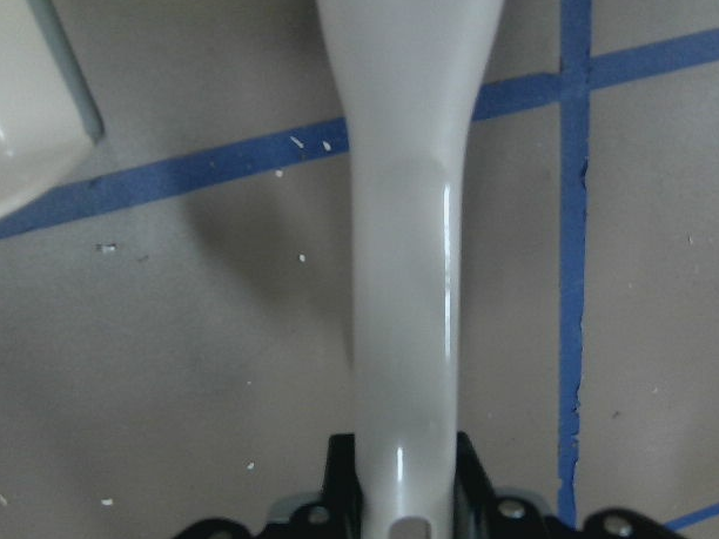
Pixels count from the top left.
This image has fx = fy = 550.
From this vantage point, how far off is pixel (x=642, y=445)? [cm]
roughly 24.7 cm

Which sits further from the lens, pixel (x=539, y=314) or pixel (x=404, y=342)?
pixel (x=539, y=314)

Say the depth of pixel (x=518, y=294). [cm]
roughly 19.4 cm

Let me check the distance from pixel (x=505, y=228) to pixel (x=404, y=342). [cm]
roughly 7.9 cm

